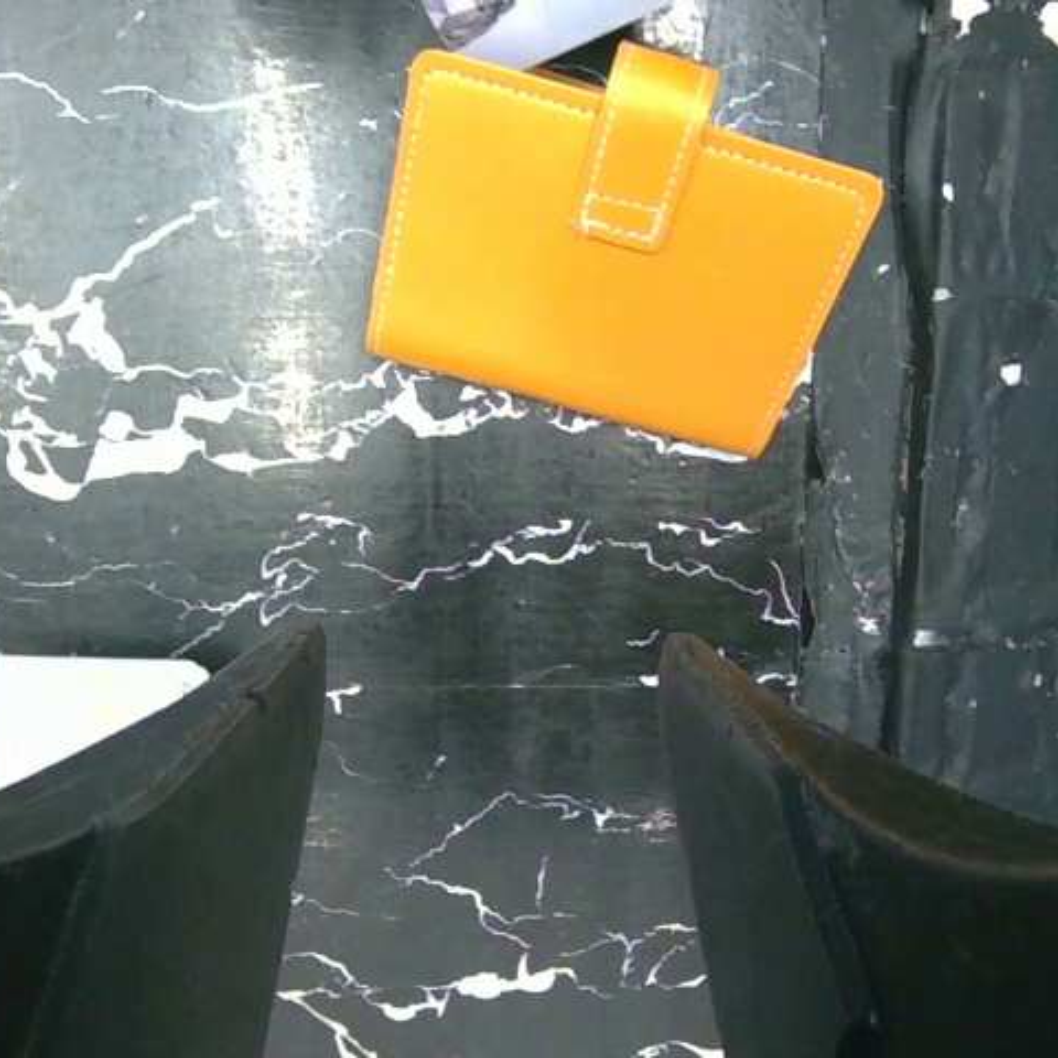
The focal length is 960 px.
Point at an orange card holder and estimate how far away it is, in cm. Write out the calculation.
Pixel: (618, 243)
Edges: (396, 170), (838, 292)
Size in the image = √((838 - 396)² + (292 - 170)²) = 459 px
Physical size ≈ 10.3 cm
Depth = focal length · physical size / size in the image = 960 · 10.3 / 459 = 21.5 cm
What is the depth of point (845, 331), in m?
0.261
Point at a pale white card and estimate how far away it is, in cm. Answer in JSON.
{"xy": [54, 704], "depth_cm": 24.4}
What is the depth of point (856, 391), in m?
0.264
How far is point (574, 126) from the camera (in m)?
0.201
